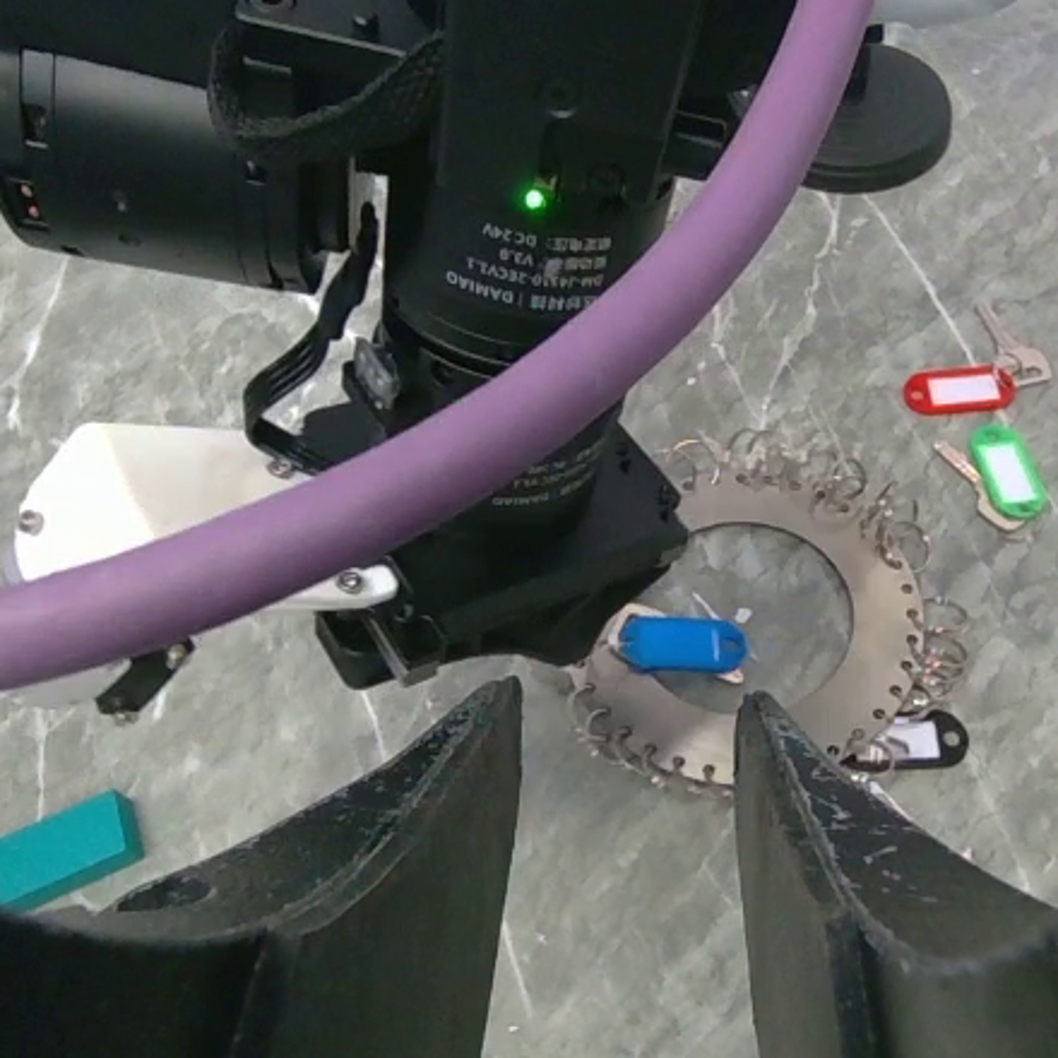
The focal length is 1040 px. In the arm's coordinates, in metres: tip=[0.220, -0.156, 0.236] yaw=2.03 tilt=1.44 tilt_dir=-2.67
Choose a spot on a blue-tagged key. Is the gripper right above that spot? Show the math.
Blue-tagged key: at (662, 643)
Going straight down, the gripper lands at: (674, 997)
Gap right in the picture ≈ -0.005 m
Gap up in the picture ≈ 0.124 m
Picture right, in the arm's axes = (cos(yaw), sin(yaw)) = (cos(2.03), sin(2.03)) = (-0.443, 0.896)
Picture up, in the arm's axes = (-sin(yaw), cos(yaw)) = (-0.896, -0.443)
Move = gap right × picture right + gap up × picture up = -0.005 × (-0.443, 0.896) + 0.124 × (-0.896, -0.443) = (-0.109, -0.059) m
Goal = tip + move = (0.220, -0.156) + (-0.109, -0.059) = (0.111, -0.215) m
Distance to move = √((-0.109)² + (-0.059)²) = 0.124 m
Lined up (within 0.02 m)? 0.124 ≥ 0.02, so no
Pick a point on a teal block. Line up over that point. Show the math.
Teal block: at (82, 842)
Going straight down, the gripper lands at: (674, 997)
Gap right in the picture ≈ -0.209 m
Gap up in the picture ≈ 0.046 m
Picture right, in the arm's axes = (cos(yaw), sin(yaw)) = (cos(2.03), sin(2.03)) = (-0.443, 0.896)
Picture up, in the arm's axes = (-sin(yaw), cos(yaw)) = (-0.896, -0.443)
Move = gap right × picture right + gap up × picture up = -0.209 × (-0.443, 0.896) + 0.046 × (-0.896, -0.443) = (0.051, -0.208) m
Goal = tip + move = (0.220, -0.156) + (0.051, -0.208) = (0.271, -0.364) m
Distance to move = √(0.051² + (-0.208)²) = 0.214 m
Lined up already (within 0.02 m)? 0.214 ≥ 0.02, so no
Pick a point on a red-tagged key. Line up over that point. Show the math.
Red-tagged key: at (946, 390)
Going straight down, the gripper lands at: (674, 997)
Gap right in the picture ≈ 0.118 m
Gap up in the picture ≈ 0.254 m
Picture right, in the arm's axes = (cos(yaw), sin(yaw)) = (cos(2.03), sin(2.03)) = (-0.443, 0.896)
Picture up, in the arm's axes = (-sin(yaw), cos(yaw)) = (-0.896, -0.443)
Move = gap right × picture right + gap up × picture up = 0.118 × (-0.443, 0.896) + 0.254 × (-0.896, -0.443) = (-0.280, -0.007) m
Goal = tip + move = (0.220, -0.156) + (-0.280, -0.007) = (-0.060, -0.163) m
Distance to move = √((-0.280)² + (-0.007)²) = 0.280 m
Lined up already (within 0.02 m)? 0.280 ≥ 0.02, so no
